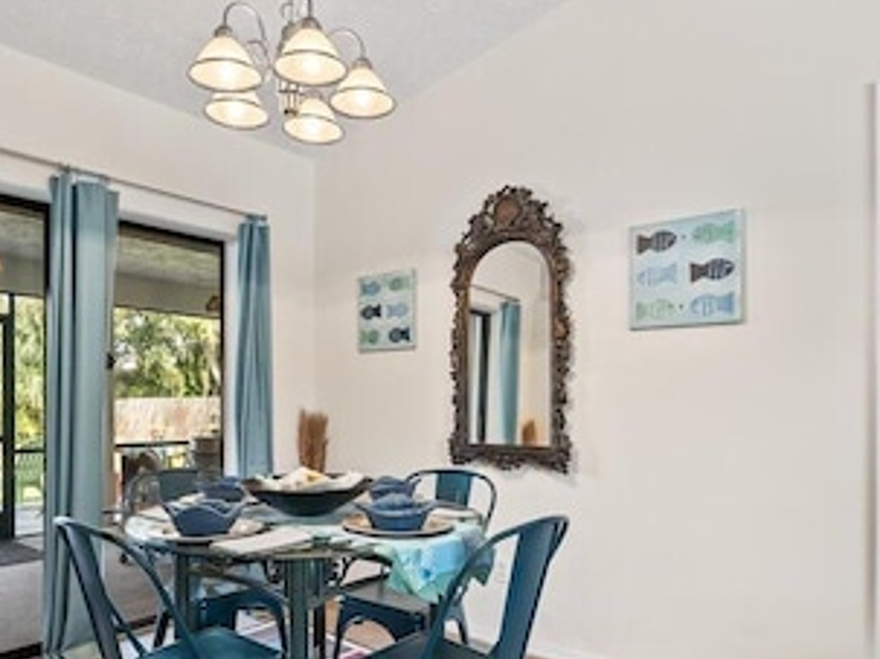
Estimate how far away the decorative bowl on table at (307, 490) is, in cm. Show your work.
Endpoints: (244, 482), (365, 491)
True span ~ 37.4 cm
Apparent span = sqrt((365 - 244)**2 + (491 - 482)**2) = 121 px
Focal length ~ 690 px
Depth = focal length * true span / apparent span = 690 * 37.4 / 121 = 213.3 cm
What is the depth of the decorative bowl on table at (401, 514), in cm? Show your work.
Endpoints: (364, 510), (428, 515)
True span ~ 17.8 cm
Apparent span = sqrt((428 - 364)**2 + (515 - 510)**2) = 64 px
Depth = focal length * true span / apparent span = 690 * 17.8 / 64 = 191.9 cm
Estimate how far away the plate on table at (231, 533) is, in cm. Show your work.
Endpoints: (159, 534), (267, 528)
True span ~ 30.4 cm
Apparent span = sqrt((267 - 159)**2 + (534 - 528)**2) = 108 px
Depth = focal length * true span / apparent span = 690 * 30.4 / 108 = 194.2 cm
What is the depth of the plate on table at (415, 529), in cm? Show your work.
Endpoints: (343, 528), (455, 523)
True span ~ 31.4 cm
Apparent span = sqrt((455 - 343)**2 + (528 - 523)**2) = 112 px
Depth = focal length * true span / apparent span = 690 * 31.4 / 112 = 193.4 cm
